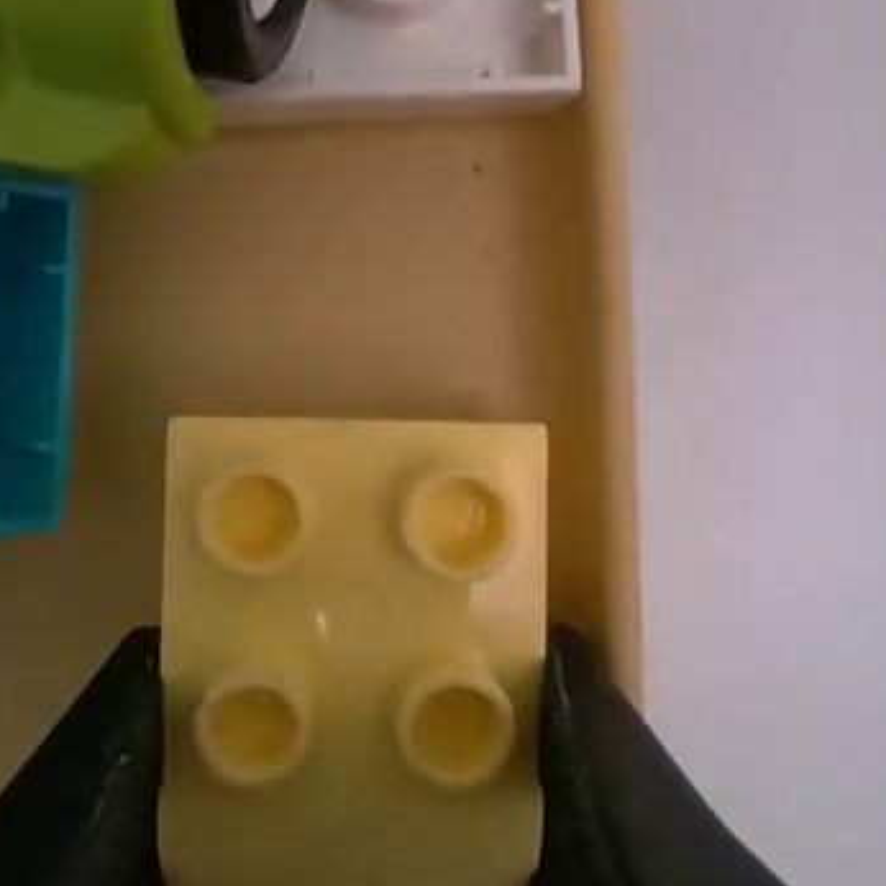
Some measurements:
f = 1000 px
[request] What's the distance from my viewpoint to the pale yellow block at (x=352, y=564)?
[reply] Relative to the camera, the pale yellow block sits at a depth of 8.2 centimeters.
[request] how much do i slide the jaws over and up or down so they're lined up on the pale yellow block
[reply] To line the gripper up with the pale yellow block, it should move 0.2 centimeters to the right and 1.9 centimeters up.
